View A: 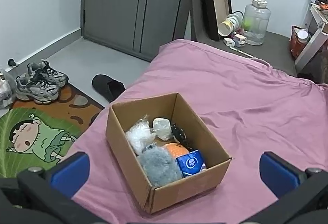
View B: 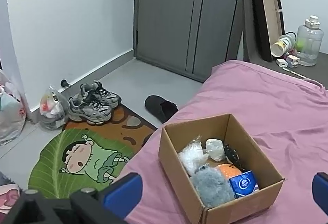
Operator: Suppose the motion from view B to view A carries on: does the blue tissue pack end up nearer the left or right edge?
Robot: left
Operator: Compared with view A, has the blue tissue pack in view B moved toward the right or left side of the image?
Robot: right
